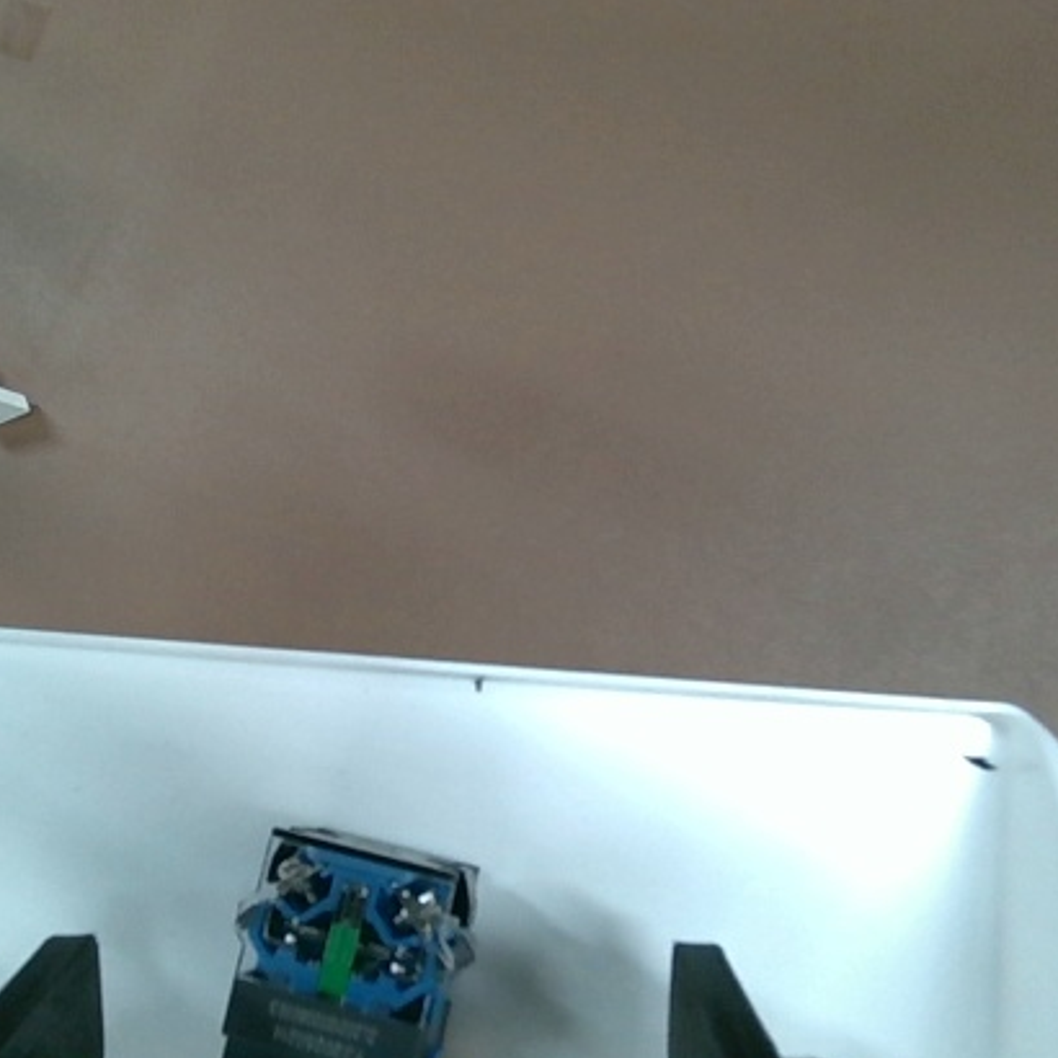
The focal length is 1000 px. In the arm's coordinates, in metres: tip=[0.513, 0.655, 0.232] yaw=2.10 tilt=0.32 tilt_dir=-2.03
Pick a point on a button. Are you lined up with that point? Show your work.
Button: pixel (341, 1002)
Where the gripper would land: (418, 945)
Error right in the image ≈ -0.014 m
Error up in the image ≈ -0.009 m
Image right, in the arm's axes = (cos(yaw), sin(yaw)) = (cos(2.10), sin(2.10)) = (-0.505, 0.863)
Image up, in the arm's axes = (-sin(yaw), cos(yaw)) = (-0.863, -0.505)
Move = error right * image right + error up * image up = -0.014 * (-0.505, 0.863) + (-0.009) * (-0.863, -0.505) = (0.015, -0.008) m
Target = tip + move = (0.513, 0.655) + (0.015, -0.008) = (0.528, 0.647) m
Distance to move = sqrt(0.015^2 + (-0.008)^2) = 0.017 m
Lined up (within 0.02 m)? 0.017 < 0.02, so yes
